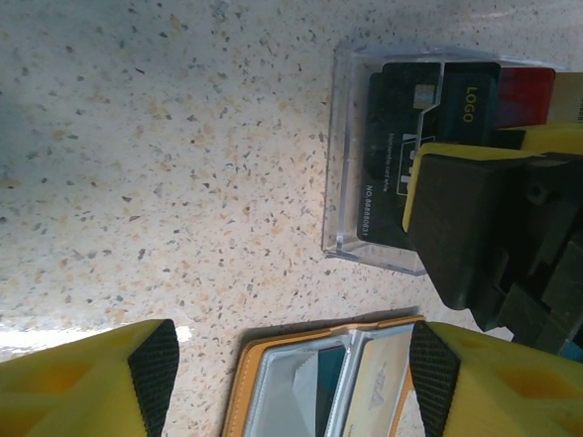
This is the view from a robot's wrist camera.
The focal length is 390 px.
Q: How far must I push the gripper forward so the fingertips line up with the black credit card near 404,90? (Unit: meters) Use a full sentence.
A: The black credit card near 404,90 lies ahead of the gripper tips, along the gripper axis, by 0.120 meters.
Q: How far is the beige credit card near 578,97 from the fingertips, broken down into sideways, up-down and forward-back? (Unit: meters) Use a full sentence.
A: The displacement from the fingertips to the beige credit card near 578,97 in the end-effector frame is 0.148 meters right, 0.029 meters up and 0.137 meters forward.
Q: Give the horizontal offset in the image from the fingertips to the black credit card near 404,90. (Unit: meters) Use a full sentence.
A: Compared with the fingertips, the black credit card near 404,90 sits off to the side by 0.052 meters right.
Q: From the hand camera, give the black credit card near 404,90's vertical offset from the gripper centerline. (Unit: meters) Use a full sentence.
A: To bring the jaws onto the black credit card near 404,90 vertically in the wrist view, the gripper should travel 0.035 meters up.
